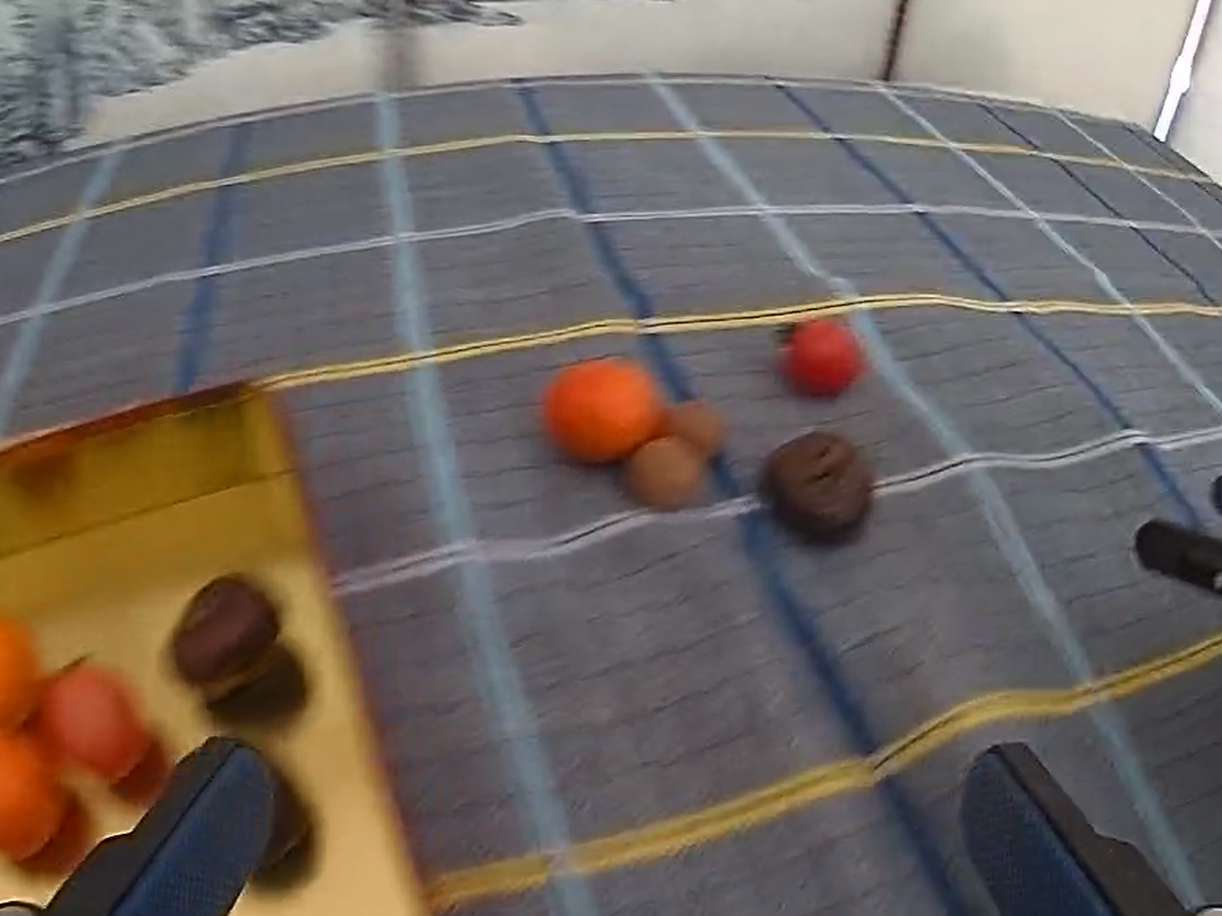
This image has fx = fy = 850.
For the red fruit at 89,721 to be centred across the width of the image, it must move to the right.
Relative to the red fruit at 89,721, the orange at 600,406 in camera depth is farther.
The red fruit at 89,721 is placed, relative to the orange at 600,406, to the left in this shot.
